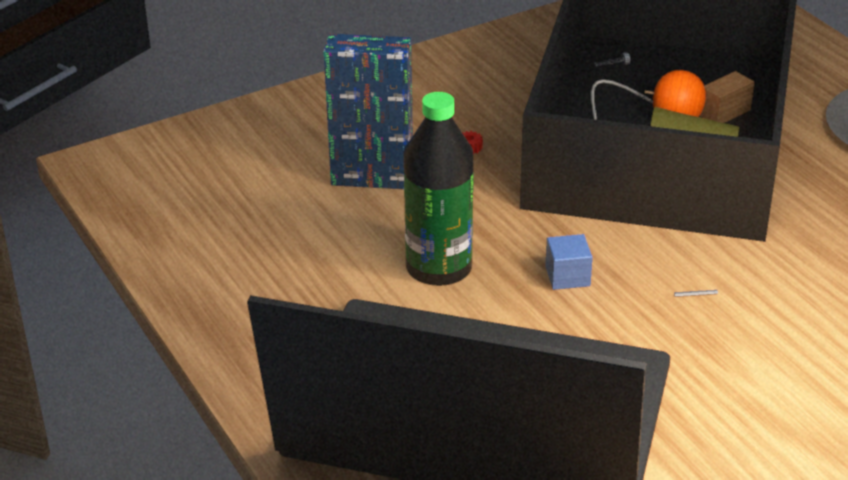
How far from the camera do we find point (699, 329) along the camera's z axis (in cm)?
157.2

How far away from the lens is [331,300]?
161.3 centimetres

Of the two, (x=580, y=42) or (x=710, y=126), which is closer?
(x=710, y=126)

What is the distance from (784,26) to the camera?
194.2 centimetres

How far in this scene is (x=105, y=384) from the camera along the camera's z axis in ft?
8.471

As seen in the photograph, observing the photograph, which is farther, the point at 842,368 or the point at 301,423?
the point at 842,368

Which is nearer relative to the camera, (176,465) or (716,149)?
(716,149)

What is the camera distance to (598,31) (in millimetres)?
2006

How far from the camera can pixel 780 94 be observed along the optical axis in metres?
1.685

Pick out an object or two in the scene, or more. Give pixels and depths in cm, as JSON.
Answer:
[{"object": "laptop", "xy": [452, 395], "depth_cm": 130.9}, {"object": "box", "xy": [368, 109], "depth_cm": 170.3}]

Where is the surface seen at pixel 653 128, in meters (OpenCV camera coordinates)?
(0.232, -0.113, 1.637)

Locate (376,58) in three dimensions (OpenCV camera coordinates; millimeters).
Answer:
(-49, -187, 1664)

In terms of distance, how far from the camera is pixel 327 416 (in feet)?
4.513

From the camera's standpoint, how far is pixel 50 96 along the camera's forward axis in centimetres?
289.9

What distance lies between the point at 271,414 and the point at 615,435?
0.995ft

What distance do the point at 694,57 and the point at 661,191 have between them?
353 mm

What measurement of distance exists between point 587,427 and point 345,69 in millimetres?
547

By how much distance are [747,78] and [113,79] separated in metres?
1.777
